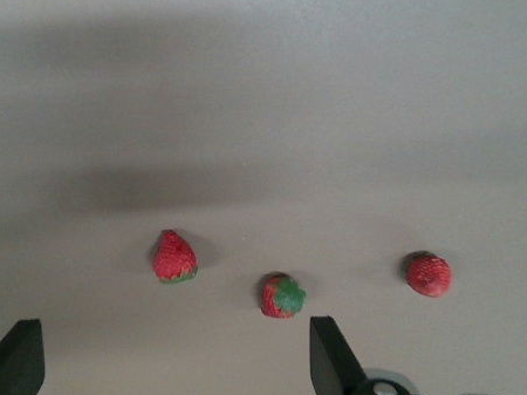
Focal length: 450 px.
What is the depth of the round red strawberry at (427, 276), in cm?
32.6
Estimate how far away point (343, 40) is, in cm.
29.3
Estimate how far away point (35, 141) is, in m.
0.315
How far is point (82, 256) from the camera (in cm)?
34.5
